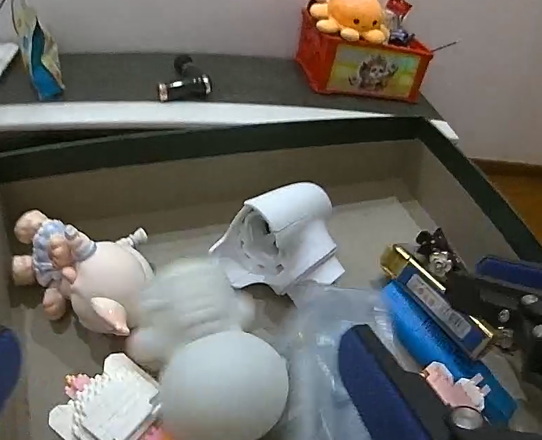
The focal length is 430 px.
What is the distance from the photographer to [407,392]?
0.08 m

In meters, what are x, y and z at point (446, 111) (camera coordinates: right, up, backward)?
(0.671, 0.391, -1.477)

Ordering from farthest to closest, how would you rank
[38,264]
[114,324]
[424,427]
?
[38,264] → [114,324] → [424,427]

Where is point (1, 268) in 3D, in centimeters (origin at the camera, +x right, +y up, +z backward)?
(-12.6, -2.4, -17.3)

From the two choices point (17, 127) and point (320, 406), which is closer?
point (320, 406)

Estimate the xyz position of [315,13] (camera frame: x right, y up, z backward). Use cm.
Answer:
(13.3, 51.1, -99.0)

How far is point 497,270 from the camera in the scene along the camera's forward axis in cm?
19.3

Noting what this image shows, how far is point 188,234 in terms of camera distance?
0.24 meters

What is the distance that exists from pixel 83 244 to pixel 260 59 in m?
1.11

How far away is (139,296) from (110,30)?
1.09 m

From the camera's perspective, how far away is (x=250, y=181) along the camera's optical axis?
0.26m

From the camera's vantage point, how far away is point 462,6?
1.19m

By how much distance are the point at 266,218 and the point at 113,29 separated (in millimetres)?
1071

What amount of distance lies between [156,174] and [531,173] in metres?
2.14

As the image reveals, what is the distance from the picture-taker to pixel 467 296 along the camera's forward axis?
180 millimetres

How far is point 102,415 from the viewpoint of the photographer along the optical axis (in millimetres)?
134

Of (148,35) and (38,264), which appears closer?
(38,264)

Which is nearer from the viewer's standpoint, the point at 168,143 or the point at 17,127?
the point at 168,143

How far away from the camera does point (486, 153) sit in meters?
1.68

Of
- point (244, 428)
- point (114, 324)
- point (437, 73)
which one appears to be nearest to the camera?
point (244, 428)

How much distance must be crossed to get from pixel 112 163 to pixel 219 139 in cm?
5.9

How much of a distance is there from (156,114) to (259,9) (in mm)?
476

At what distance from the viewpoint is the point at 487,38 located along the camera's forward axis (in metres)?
1.29
